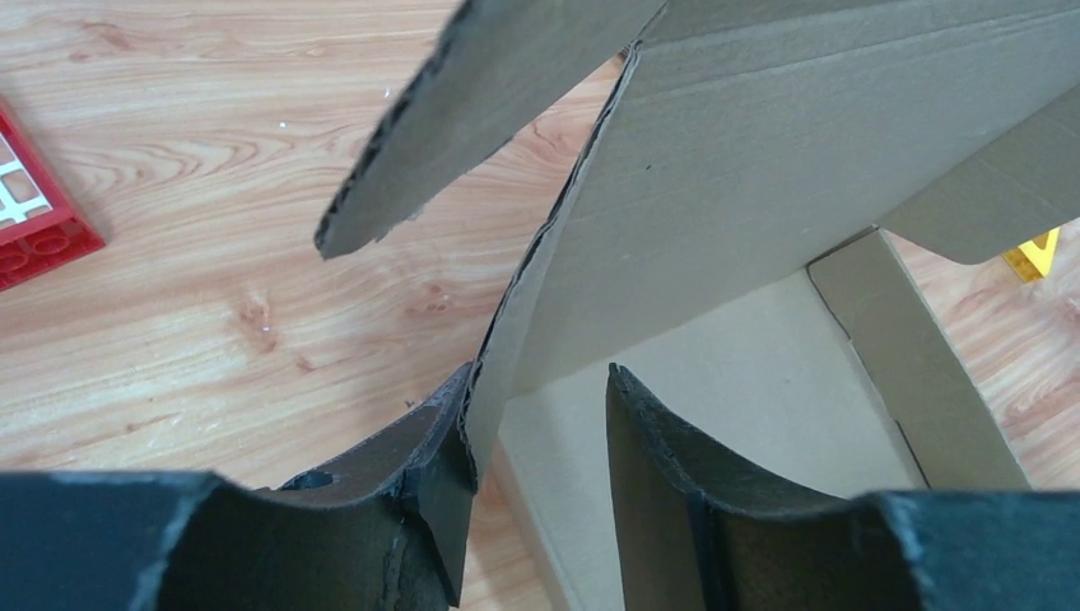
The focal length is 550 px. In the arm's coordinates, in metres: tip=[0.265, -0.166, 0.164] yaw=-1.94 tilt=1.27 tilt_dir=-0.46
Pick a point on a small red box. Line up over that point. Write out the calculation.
Small red box: at (46, 234)
Spot straight below the gripper: (462, 443)
Offset right in the image ≈ -0.190 m
Offset up in the image ≈ 0.076 m
Image right, in the arm's axes = (cos(yaw), sin(yaw)) = (cos(-1.94), sin(-1.94)) = (-0.361, -0.933)
Image up, in the arm's axes = (-sin(yaw), cos(yaw)) = (0.933, -0.361)
Move = offset right × image right + offset up × image up = -0.190 × (-0.361, -0.933) + 0.076 × (0.933, -0.361) = (0.139, 0.150) m
Target = tip + move = (0.265, -0.166) + (0.139, 0.150) = (0.404, -0.016) m
Distance to move = √(0.139² + 0.150²) = 0.205 m
Lined up already (within 0.02 m)? 0.205 ≥ 0.02, so no
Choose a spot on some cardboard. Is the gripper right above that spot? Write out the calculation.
Cardboard: at (796, 120)
Spot straight below the gripper: (462, 443)
Offset right in the image ≈ 0.056 m
Offset up in the image ≈ 0.063 m
Image right, in the arm's axes = (cos(yaw), sin(yaw)) = (cos(-1.94), sin(-1.94)) = (-0.361, -0.933)
Image up, in the arm's axes = (-sin(yaw), cos(yaw)) = (0.933, -0.361)
Move = offset right × image right + offset up × image up = 0.056 × (-0.361, -0.933) + 0.063 × (0.933, -0.361) = (0.039, -0.075) m
Target = tip + move = (0.265, -0.166) + (0.039, -0.075) = (0.304, -0.241) m
Distance to move = √(0.039² + (-0.075)²) = 0.085 m
Lined up (within 0.02 m)? 0.085 ≥ 0.02, so no
